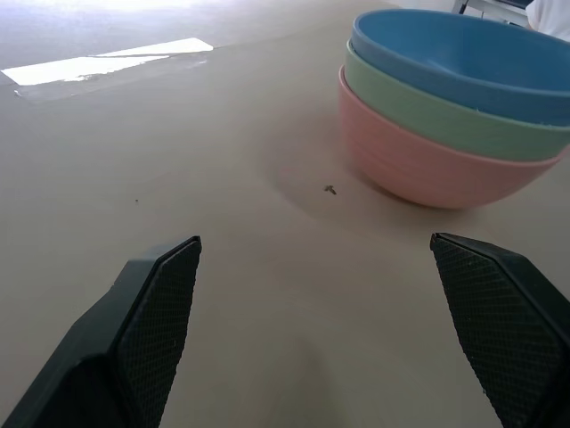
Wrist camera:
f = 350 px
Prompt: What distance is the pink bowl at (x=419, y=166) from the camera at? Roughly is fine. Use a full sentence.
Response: The depth at the pink bowl at (x=419, y=166) is 18 cm.

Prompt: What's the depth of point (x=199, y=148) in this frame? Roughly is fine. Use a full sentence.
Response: The camera is separated from point (x=199, y=148) by 22 cm.

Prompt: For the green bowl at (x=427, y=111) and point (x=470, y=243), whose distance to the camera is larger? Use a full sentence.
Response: Of the green bowl at (x=427, y=111) and point (x=470, y=243), the one sitting further away is the green bowl at (x=427, y=111).

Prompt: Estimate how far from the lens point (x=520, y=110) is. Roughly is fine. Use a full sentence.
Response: The depth of point (x=520, y=110) is 15 cm.

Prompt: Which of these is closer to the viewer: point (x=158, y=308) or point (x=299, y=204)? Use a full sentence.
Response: Looking at point (x=158, y=308) and point (x=299, y=204), the camera sits closer to point (x=158, y=308).

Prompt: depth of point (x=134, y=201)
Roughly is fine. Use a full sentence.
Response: As far as I can tell, point (x=134, y=201) is 18 cm from the camera.

